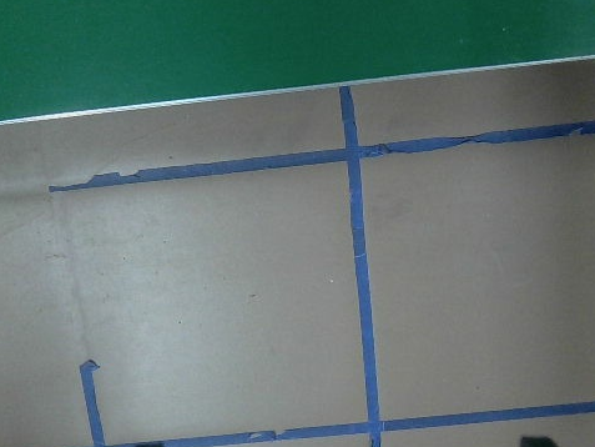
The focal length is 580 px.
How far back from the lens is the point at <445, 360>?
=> 49.4cm.
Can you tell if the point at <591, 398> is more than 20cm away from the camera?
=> Yep.
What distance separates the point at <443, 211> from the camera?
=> 47.4cm.
